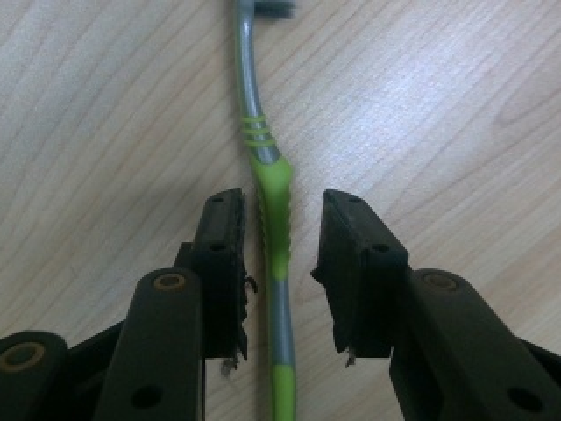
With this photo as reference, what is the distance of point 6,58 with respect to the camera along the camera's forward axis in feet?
0.329

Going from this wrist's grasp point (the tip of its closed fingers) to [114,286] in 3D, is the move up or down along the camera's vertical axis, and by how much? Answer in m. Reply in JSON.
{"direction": "down", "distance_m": 0.018}

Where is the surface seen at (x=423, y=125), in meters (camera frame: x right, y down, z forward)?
(0.046, -0.027, 0.127)

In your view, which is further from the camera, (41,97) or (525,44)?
(525,44)

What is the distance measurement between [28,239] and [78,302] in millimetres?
26

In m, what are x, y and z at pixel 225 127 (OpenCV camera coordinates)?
(-0.017, -0.025, 0.116)

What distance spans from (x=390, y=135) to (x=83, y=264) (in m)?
0.108

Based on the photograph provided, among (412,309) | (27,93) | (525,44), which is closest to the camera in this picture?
(412,309)

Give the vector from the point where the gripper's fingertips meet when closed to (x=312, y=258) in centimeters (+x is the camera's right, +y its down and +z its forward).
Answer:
(1.1, 0.9, 1.8)

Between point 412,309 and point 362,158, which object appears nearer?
point 412,309

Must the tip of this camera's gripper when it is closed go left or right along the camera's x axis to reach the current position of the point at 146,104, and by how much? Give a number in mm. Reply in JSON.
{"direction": "left", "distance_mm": 39}

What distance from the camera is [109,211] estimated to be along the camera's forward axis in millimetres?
116

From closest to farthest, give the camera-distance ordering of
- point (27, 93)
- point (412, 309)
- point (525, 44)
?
point (412, 309) → point (27, 93) → point (525, 44)

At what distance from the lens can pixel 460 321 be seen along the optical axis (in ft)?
0.209

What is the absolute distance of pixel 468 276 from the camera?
14.4cm

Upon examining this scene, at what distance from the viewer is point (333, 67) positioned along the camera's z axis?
117 mm

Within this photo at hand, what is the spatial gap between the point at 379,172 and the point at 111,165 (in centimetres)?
8.5

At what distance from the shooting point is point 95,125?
109mm

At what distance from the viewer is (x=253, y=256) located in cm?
12.8

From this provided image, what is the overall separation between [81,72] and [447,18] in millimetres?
110

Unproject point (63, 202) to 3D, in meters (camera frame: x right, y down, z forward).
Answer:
(-0.067, -0.002, 0.113)

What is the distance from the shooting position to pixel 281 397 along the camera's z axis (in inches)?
5.27

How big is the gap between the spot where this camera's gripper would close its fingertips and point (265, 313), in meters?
0.035

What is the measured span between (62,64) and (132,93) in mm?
21

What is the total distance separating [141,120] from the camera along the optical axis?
11.1 centimetres

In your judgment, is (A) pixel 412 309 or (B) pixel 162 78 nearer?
(A) pixel 412 309

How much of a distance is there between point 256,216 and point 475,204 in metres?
0.076
